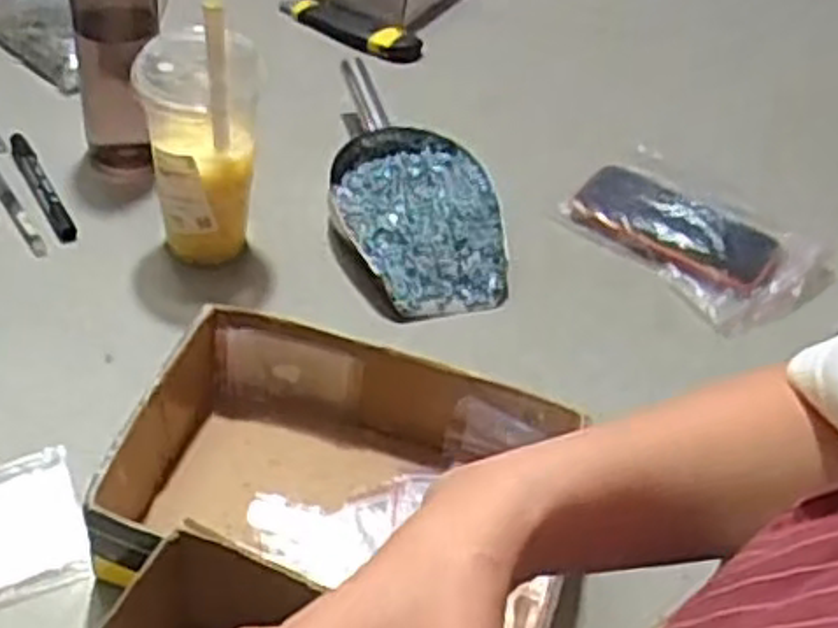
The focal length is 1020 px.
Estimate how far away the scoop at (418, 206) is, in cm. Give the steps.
Opposite edges: (361, 63), (398, 321)
Physical span across the line of sight ~ 21.4 cm
Span in pixels = sqrt((398 - 361)**2 + (321 - 63)**2) = 261 px
Distance = focal length * physical span / span in pixels = 1020 * 21.4 / 261 = 83.6 cm
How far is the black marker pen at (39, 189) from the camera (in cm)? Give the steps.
Opposite edges: (12, 134), (72, 244)
Physical span across the line of sight ~ 10.3 cm
Span in pixels = sqrt((72 - 12)**2 + (244 - 134)**2) = 125 px
Distance = focal length * physical span / span in pixels = 1020 * 10.3 / 125 = 84.0 cm
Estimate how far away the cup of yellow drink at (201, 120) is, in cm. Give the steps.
Opposite edges: (182, 29), (231, 263)
Physical span across the line of sight ~ 17.2 cm
Span in pixels = sqrt((231 - 182)**2 + (263 - 29)**2) = 239 px
Distance = focal length * physical span / span in pixels = 1020 * 17.2 / 239 = 73.4 cm
